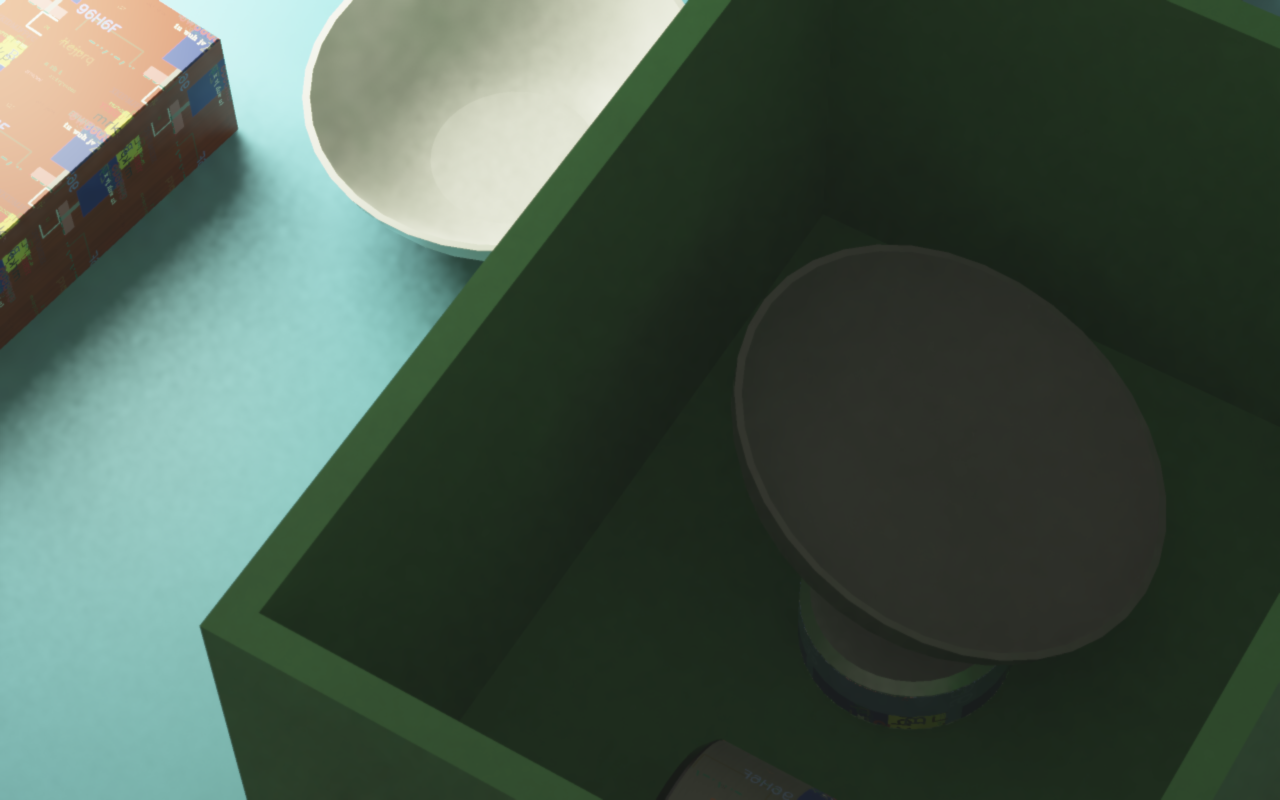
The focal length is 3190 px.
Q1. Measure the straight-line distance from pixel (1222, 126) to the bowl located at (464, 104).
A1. approximately 1.2 ft

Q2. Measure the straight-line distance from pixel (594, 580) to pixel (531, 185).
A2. approximately 0.7 ft

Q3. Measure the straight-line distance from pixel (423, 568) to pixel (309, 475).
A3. approximately 0.6 ft

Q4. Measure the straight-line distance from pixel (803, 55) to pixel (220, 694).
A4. approximately 1.2 ft

